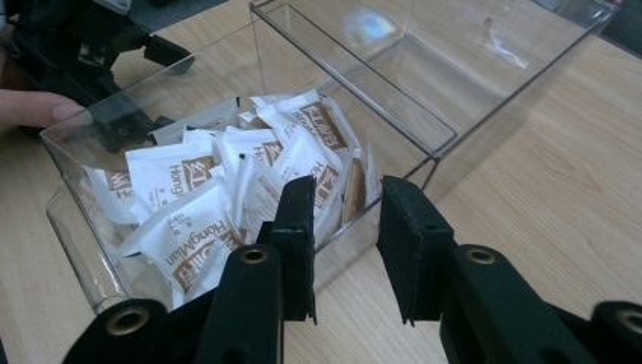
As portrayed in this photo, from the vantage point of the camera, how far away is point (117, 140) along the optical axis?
205 mm

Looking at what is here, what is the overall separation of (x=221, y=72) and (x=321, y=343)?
19.4 cm

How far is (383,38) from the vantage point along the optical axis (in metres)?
0.36

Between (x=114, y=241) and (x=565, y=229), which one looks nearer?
(x=114, y=241)

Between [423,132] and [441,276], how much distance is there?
10.2 cm

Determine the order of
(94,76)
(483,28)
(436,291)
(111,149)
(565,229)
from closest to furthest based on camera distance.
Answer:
(436,291)
(111,149)
(94,76)
(565,229)
(483,28)

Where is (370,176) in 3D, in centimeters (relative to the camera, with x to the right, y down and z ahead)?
(3.2, -0.4, 21.1)

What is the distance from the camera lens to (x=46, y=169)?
0.917 ft

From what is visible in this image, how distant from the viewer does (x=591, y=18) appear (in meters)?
0.23

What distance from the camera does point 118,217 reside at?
0.18m

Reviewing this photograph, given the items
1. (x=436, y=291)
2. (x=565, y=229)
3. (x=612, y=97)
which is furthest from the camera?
(x=612, y=97)

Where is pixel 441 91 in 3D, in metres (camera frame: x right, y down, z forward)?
(0.120, -0.090, 0.324)

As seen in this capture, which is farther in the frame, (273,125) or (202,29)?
(202,29)

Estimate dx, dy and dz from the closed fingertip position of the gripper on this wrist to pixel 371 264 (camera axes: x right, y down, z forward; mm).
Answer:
(29, 51, 126)

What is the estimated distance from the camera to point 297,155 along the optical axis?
0.685 ft

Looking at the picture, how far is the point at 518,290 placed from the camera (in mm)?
60

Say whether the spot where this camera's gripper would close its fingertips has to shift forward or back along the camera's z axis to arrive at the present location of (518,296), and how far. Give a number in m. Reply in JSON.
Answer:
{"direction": "back", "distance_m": 0.054}

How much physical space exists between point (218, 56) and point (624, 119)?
0.37 meters

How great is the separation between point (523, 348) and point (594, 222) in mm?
280

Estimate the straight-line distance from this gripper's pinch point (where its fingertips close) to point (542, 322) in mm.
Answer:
67

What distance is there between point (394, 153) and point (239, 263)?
0.18 meters

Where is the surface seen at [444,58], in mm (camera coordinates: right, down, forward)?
(132, -132, 347)

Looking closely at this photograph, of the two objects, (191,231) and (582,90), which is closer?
(191,231)

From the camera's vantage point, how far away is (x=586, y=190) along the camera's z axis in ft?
0.89

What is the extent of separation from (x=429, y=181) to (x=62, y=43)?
249mm

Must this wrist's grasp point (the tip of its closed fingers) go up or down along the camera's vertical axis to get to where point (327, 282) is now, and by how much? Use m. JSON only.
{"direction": "down", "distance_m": 0.061}

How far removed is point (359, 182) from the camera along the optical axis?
0.20 meters
